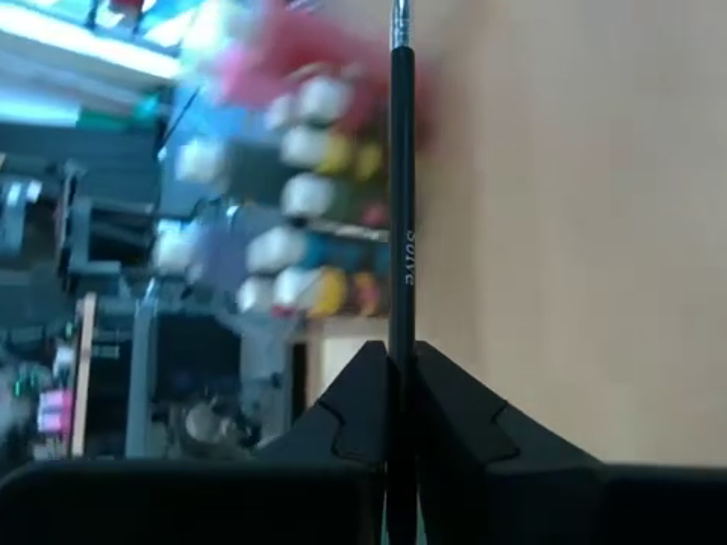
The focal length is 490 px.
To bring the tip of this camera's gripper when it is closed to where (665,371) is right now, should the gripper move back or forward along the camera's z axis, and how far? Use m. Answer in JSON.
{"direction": "forward", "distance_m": 0.124}

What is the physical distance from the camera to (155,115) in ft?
15.571

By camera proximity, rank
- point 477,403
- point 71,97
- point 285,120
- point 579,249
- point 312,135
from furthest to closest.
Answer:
1. point 71,97
2. point 285,120
3. point 312,135
4. point 579,249
5. point 477,403

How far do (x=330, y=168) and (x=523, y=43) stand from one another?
0.154 metres

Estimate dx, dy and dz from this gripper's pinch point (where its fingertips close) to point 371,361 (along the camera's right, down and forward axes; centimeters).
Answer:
(-0.5, -0.3, -1.7)

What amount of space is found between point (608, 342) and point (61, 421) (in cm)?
303.7

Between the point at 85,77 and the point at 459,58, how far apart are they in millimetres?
5167

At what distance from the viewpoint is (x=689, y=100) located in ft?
0.781

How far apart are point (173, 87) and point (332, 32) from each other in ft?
16.608

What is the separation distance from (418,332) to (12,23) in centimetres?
516.8

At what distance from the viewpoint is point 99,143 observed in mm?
4522

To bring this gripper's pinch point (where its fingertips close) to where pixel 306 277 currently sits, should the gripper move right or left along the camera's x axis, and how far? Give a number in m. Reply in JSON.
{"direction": "left", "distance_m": 0.047}

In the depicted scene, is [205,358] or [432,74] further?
[205,358]

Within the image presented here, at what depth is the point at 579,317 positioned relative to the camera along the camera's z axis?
27.3 cm

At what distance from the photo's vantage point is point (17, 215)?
9.171ft

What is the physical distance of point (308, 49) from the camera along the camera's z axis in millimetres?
336

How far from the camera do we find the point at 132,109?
15.309 ft

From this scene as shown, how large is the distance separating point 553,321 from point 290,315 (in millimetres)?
182

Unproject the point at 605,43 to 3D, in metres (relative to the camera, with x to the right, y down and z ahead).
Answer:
(0.135, -0.128, 0.277)

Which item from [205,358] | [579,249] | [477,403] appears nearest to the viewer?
[477,403]

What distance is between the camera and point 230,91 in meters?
0.385

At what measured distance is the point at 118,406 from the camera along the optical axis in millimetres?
2755

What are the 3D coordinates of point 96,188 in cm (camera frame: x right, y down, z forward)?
(-248.5, -78.1, 445.3)

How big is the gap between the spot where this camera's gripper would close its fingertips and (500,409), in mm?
39

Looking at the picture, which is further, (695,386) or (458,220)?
(458,220)

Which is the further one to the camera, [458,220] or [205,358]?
[205,358]

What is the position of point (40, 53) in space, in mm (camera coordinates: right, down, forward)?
(-2855, -1932, 4204)
